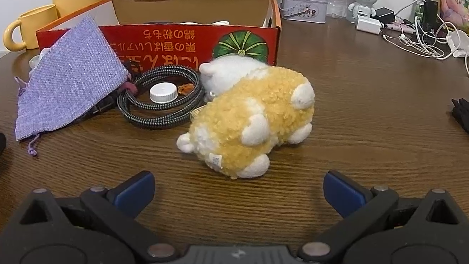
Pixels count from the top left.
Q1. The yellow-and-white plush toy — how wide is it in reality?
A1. The yellow-and-white plush toy is approximately 0.080 metres in width.

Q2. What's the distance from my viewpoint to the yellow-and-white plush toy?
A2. The estimated depth of the yellow-and-white plush toy from the camera is 0.162 metres.

